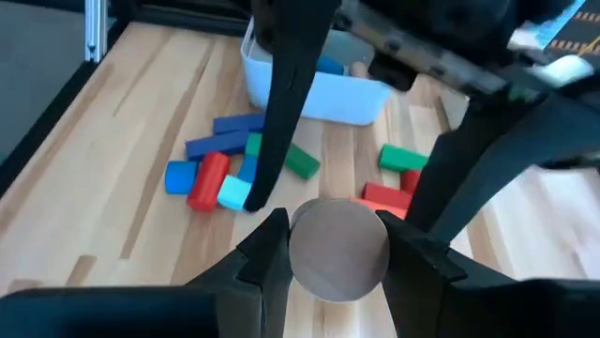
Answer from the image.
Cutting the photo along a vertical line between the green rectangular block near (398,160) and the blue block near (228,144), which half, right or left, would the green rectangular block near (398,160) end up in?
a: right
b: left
a
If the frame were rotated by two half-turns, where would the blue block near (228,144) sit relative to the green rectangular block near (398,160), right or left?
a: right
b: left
b
